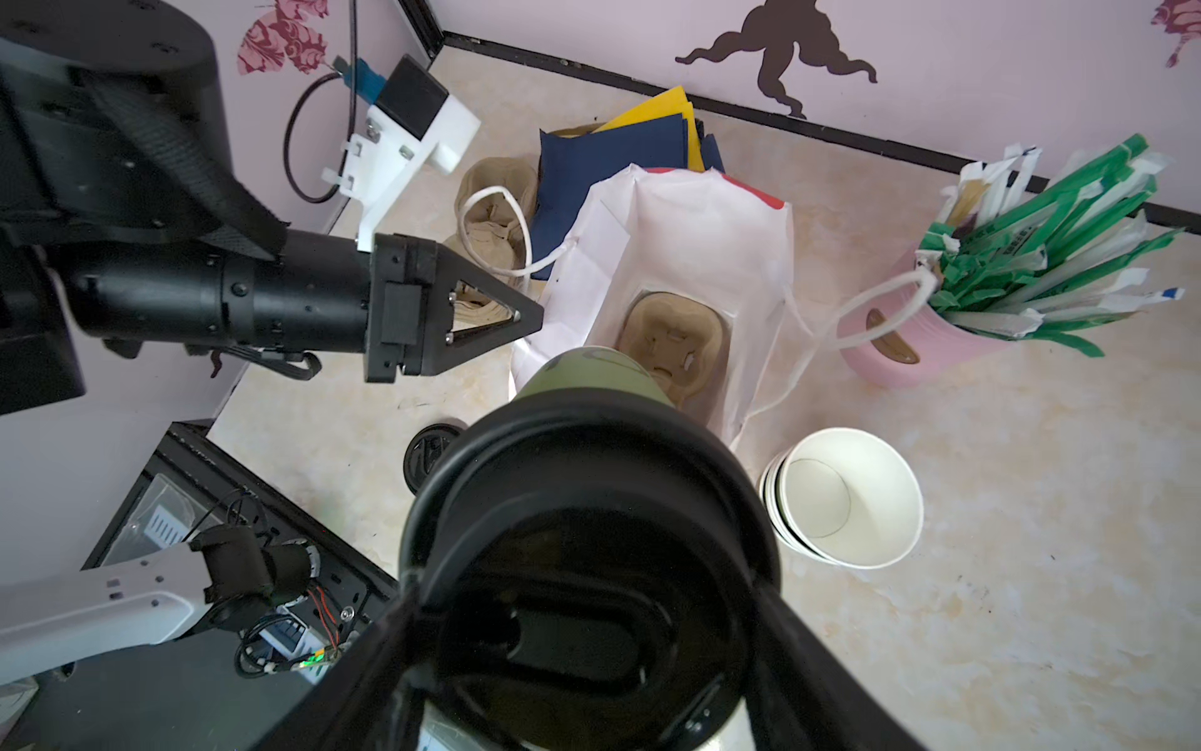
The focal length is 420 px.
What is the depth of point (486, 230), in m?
0.535
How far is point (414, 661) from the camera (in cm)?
8.1
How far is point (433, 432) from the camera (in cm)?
51.7
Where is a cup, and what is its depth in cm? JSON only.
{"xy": [844, 494], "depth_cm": 36.4}
